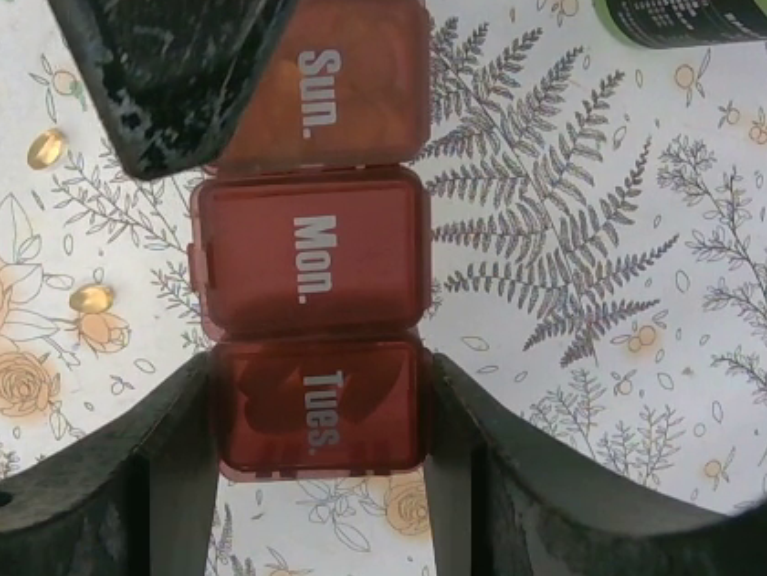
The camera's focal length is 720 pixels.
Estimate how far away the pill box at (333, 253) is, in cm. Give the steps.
True size ≈ 4.0 cm
Edges: (191, 263), (428, 247)
Size in the image = √((428 - 191)² + (263 - 247)²) = 238 px
Depth = focal length · true size / size in the image = 720 · 4.0 / 238 = 12.1 cm
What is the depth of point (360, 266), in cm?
11.9
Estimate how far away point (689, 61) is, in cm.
27.5
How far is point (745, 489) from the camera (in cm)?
33.2
